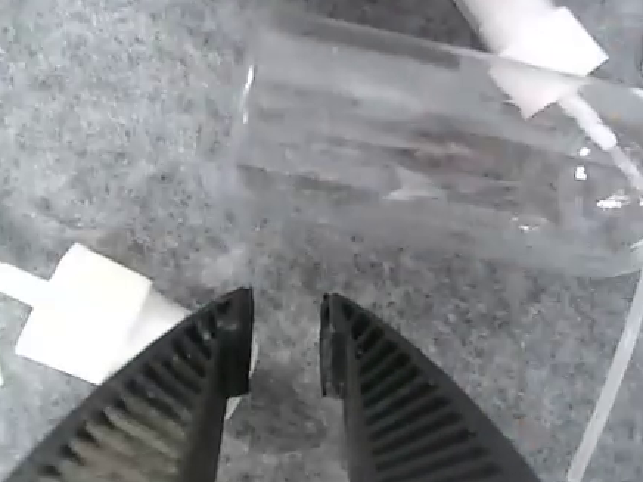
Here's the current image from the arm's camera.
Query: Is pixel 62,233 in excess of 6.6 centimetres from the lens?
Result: yep
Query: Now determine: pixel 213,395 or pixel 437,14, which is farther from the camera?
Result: pixel 437,14
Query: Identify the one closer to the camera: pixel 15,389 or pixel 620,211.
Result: pixel 15,389
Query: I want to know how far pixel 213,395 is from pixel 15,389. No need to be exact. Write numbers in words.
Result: five centimetres
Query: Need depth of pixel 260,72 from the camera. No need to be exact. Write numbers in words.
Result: fifteen centimetres
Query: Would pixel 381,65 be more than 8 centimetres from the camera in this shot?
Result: yep
